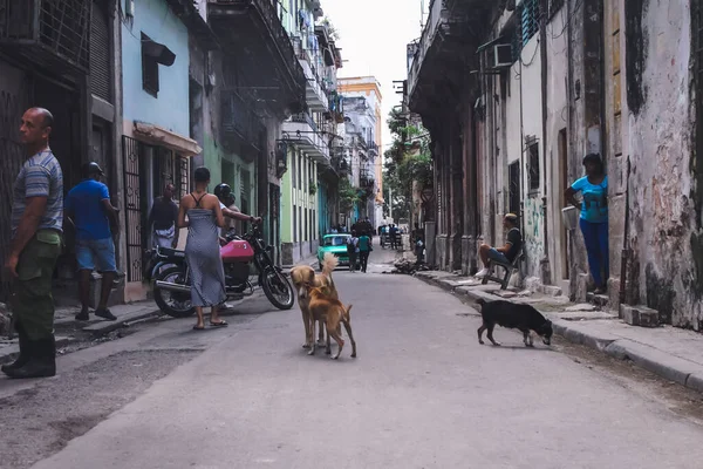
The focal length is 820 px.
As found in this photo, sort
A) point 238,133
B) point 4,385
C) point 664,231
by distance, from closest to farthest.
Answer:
point 4,385, point 664,231, point 238,133

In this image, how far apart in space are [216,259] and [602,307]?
4.75m

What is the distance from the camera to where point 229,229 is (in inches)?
537

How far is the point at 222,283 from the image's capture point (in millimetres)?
9344

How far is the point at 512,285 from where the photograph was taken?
1603 cm

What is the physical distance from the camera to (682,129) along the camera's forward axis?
7.96m

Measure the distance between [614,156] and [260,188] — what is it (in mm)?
19325

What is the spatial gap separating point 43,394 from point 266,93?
2267cm

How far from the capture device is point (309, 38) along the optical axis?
47.2 metres

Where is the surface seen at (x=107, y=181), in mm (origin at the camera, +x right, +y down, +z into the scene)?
(-3751, -818, 12656)

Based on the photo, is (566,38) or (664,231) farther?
(566,38)

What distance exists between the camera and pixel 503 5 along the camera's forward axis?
58.0ft

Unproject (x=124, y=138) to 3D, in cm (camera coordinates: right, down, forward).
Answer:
(-363, -153, 1320)

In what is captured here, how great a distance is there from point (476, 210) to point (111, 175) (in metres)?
12.6

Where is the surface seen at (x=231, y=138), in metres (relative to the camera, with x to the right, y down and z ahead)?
(-3.30, -2.62, 22.66)

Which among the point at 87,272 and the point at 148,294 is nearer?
the point at 87,272

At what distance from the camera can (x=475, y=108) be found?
21891 millimetres

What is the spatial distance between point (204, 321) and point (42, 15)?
4.12 m

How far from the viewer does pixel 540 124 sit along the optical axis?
47.0 ft

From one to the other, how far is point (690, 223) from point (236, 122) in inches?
637

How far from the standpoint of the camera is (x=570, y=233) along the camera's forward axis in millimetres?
11883

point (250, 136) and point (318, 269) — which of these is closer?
point (250, 136)

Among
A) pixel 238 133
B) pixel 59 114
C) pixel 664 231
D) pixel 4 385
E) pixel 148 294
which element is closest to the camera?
pixel 4 385
